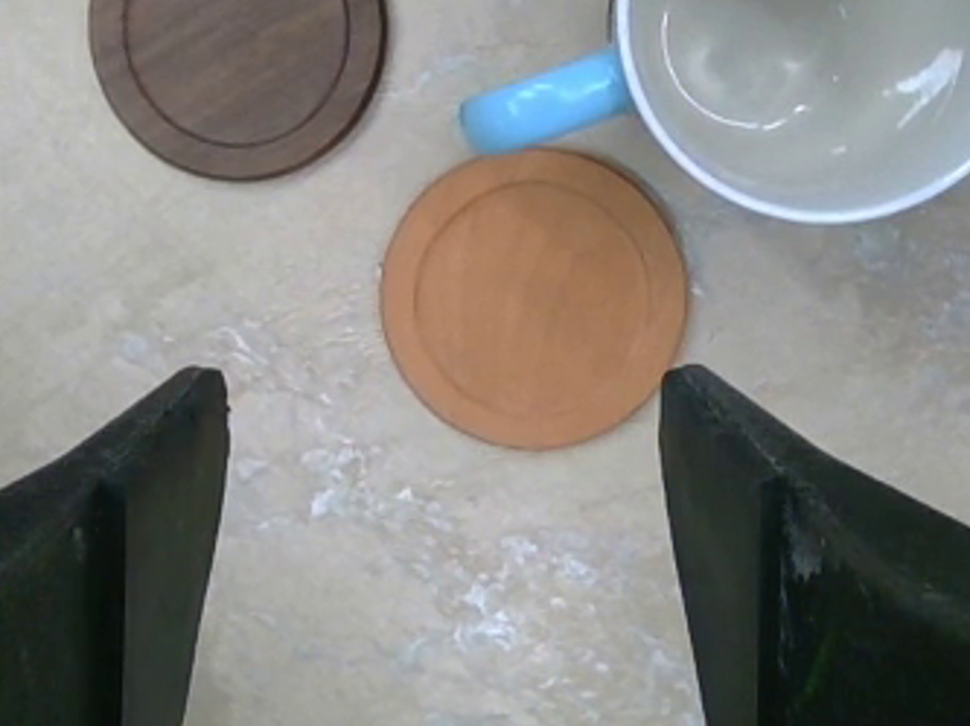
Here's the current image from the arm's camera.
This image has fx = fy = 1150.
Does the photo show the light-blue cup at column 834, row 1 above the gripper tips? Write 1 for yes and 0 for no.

1.

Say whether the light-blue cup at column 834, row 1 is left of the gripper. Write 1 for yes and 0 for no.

0

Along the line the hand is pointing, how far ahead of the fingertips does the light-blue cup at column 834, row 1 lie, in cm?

16.8 cm.

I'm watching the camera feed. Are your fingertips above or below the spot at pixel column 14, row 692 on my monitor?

Above.

